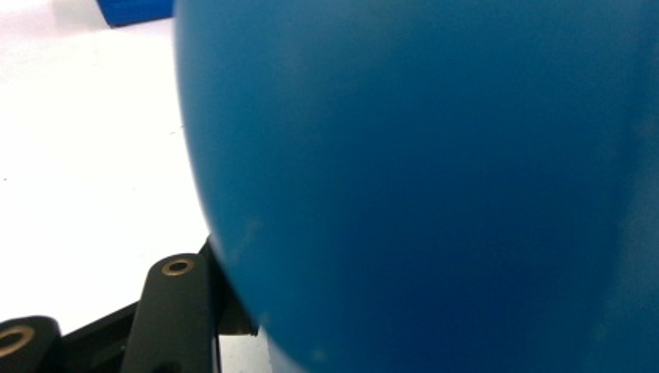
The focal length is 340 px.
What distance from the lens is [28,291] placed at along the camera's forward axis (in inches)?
6.44

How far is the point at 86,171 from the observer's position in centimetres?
21.5

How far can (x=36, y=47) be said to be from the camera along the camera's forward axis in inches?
12.26

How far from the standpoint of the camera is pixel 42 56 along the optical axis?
301mm

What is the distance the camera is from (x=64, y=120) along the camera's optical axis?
0.805ft

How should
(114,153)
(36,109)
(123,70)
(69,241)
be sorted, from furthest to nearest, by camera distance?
(123,70) > (36,109) > (114,153) > (69,241)

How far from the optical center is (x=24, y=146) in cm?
22.7

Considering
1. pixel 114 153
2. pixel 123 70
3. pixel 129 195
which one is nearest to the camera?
pixel 129 195

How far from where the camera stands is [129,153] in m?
0.228

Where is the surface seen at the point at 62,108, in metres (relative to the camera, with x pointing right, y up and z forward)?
(-0.202, 0.059, 0.255)

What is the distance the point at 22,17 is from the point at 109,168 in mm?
270

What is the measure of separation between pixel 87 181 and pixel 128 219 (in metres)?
0.046

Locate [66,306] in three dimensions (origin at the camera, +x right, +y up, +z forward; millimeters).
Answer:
(-125, -58, 159)

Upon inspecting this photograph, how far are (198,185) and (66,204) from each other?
0.077 meters

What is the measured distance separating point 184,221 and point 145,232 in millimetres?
21

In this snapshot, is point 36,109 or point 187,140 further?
point 36,109

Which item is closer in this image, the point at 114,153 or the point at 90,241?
the point at 90,241

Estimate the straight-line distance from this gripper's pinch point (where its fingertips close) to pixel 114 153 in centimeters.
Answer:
19.4

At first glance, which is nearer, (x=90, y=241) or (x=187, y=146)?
(x=90, y=241)

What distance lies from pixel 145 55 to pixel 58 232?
19.3cm

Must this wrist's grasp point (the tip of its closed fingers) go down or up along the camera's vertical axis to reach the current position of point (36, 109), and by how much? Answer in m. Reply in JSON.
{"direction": "up", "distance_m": 0.064}

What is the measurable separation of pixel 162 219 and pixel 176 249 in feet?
0.077

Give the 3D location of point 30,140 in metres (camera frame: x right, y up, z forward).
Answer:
(-0.205, 0.031, 0.231)

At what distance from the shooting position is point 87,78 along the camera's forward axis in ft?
0.923

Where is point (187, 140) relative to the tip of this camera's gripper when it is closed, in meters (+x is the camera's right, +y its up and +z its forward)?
(-0.105, 0.038, 0.118)

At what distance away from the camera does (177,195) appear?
0.206 metres
